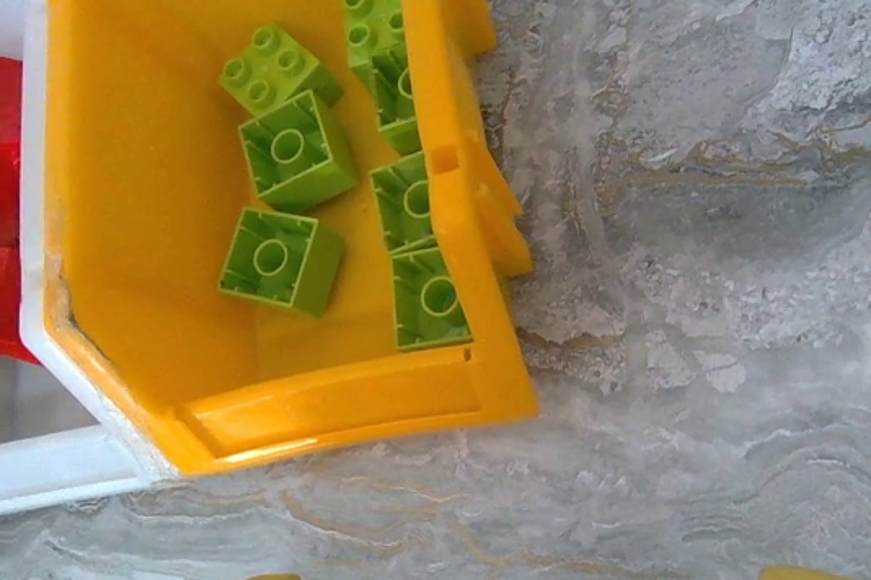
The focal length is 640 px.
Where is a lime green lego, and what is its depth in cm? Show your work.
Location: (284, 258)
Edges: (233, 245), (336, 275)
Apparent span = √((336 - 233)² + (275 - 245)²) = 107 px
Actual span ≈ 3.6 cm
Depth = focal length · actual span / apparent span = 640 · 3.6 / 107 = 21.5 cm
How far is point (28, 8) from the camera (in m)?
0.195
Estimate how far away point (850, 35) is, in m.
0.206
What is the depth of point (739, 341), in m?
0.200
